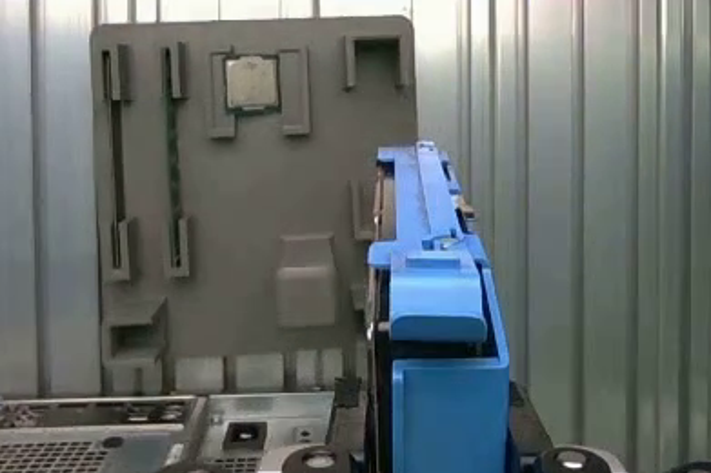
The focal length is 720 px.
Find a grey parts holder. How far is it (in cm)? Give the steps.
Pixel: (240, 131)
Edges: (252, 22), (262, 352)
Apparent size = √((262 - 252)² + (352 - 22)²) = 330 px
Actual size ≈ 21.2 cm
Distance = focal length · actual size / apparent size = 720 · 21.2 / 330 = 46.3 cm
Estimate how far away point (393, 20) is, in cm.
47.0
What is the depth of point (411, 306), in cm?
12.0
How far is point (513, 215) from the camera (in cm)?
48.9
